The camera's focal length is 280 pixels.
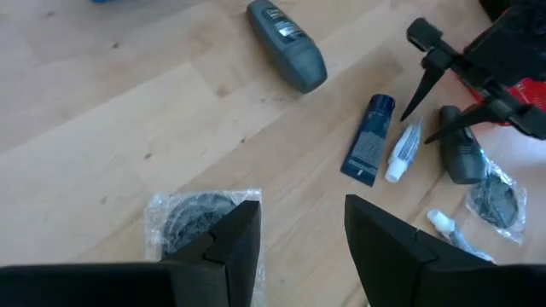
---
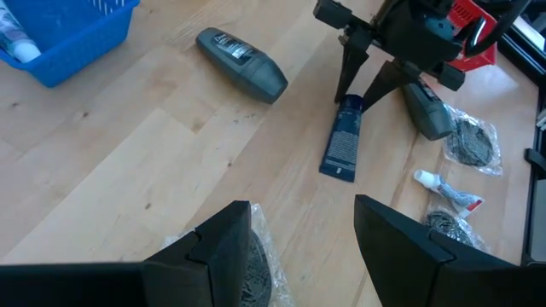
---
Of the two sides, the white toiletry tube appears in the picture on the left.
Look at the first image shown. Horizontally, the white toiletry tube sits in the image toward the right.
